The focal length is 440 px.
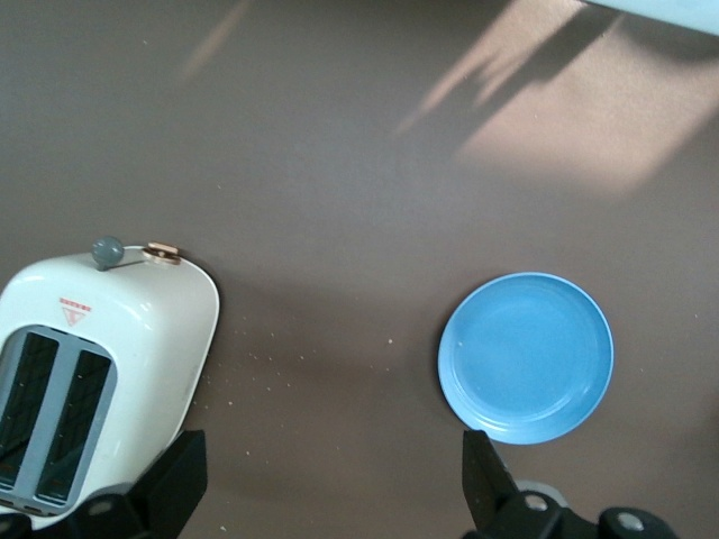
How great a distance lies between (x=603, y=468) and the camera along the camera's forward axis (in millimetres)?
528

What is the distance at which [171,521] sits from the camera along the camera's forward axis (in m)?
0.124

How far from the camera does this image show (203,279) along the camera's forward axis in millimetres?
457

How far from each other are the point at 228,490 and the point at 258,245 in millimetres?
294

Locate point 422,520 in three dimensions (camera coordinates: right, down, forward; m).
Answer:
(0.073, 0.300, 0.527)

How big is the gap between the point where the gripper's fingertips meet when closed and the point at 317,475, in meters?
0.396

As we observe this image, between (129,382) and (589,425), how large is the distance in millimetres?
500

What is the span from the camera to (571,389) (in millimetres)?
502

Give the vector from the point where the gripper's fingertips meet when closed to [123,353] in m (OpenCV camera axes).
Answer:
(-0.171, -0.003, 0.163)

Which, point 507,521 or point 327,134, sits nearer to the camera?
point 507,521

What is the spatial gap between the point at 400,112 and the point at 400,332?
0.807 ft

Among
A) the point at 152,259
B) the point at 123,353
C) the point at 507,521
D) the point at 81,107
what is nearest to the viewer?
the point at 507,521

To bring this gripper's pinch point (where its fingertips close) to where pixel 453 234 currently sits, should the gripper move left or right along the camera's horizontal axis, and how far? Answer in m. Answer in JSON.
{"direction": "right", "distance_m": 0.112}

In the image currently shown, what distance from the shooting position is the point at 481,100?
478mm

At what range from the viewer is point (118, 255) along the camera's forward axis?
34.0 cm

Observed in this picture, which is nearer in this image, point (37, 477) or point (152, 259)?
point (37, 477)

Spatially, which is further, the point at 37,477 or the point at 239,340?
the point at 239,340

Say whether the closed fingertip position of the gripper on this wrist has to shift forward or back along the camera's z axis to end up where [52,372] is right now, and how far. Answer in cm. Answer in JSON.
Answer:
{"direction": "forward", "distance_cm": 17.0}

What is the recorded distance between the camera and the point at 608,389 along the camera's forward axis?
1.698ft

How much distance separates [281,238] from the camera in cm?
48.6

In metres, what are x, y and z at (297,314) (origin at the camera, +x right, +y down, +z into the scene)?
(-0.075, 0.046, 0.495)

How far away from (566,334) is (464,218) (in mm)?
178

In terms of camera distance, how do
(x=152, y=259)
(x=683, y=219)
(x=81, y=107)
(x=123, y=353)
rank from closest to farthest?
1. (x=123, y=353)
2. (x=152, y=259)
3. (x=81, y=107)
4. (x=683, y=219)

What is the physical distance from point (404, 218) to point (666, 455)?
43.4 cm

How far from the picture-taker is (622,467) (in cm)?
52.8

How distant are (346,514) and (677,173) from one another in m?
0.557

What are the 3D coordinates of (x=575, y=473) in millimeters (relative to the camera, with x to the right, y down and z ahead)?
(259, 243, 527)
